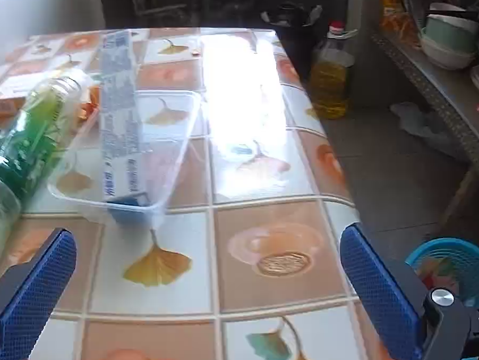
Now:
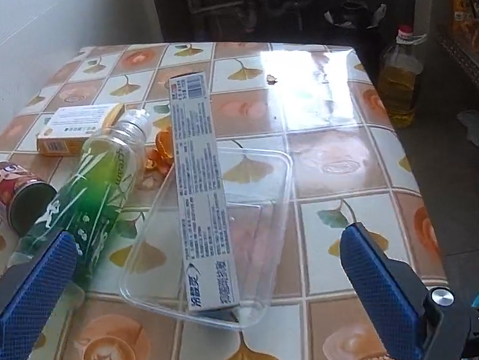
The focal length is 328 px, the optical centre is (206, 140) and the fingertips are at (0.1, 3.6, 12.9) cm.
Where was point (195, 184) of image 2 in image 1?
[114, 104]
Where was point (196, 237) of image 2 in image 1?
[113, 143]
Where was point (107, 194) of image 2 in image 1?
[45, 128]
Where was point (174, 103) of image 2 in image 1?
[104, 51]
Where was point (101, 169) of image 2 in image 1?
[41, 108]
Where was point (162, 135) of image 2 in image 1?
[94, 90]
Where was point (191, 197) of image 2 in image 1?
[110, 114]
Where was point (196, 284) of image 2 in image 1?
[111, 178]
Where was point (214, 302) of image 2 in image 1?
[124, 191]
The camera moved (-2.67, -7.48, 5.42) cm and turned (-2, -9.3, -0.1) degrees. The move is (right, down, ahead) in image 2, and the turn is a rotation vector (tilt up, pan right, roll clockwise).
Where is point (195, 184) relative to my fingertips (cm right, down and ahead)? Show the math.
Match in image 1: (114, 104)
Lens distortion: small
With the camera's turn undone = (114, 104) rotated by (2, 9.3, 0.1) degrees = (169, 94)
Parallax in y = 94 - 184 = -90 px
Pixels from centre = 94 - 140 = -46 px
Depth = (focal length * move down - pixels from centre * move ahead) / parallax = (328 * (-7.48) - (-46) * 5.42) / (-90) = (-2453.44 - (-249.32)) / (-90) = -2204.12 / (-90) = 24.5 cm
Right of the camera = (x - centre x) * depth / focal length = (195 - 206) * 24.5 / 328 = -0.8 cm
Down from the camera = (y - centre y) * depth / focal length = (184 - 140) * 24.5 / 328 = 3.3 cm
Offset = (right, down, depth) - fingertips = (-0.8, 3.3, 24.5) - (0.1, 3.6, 12.9) = (-0.9, -0.3, 11.6) cm
Would the fingertips close on that exact spot? no
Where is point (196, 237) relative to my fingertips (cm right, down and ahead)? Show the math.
Match in image 1: (113, 143)
Lens distortion: small
With the camera's turn undone = (113, 143) rotated by (2, 9.3, 0.1) degrees = (168, 131)
Parallax in y = 131 - 237 = -106 px
Pixels from centre = 131 - 140 = -9 px
Depth = (focal length * move down - pixels from centre * move ahead) / parallax = (328 * (-7.48) - (-9) * 5.42) / (-106) = (-2453.44 - (-48.78)) / (-106) = -2404.66 / (-106) = 22.7 cm
Right of the camera: about -0.7 cm
Down from the camera: about 6.9 cm
Offset = (right, down, depth) - fingertips = (-0.7, 6.9, 22.7) - (0.1, 3.6, 12.9) = (-0.8, 3.3, 9.8) cm
Would the fingertips close on that exact spot? no
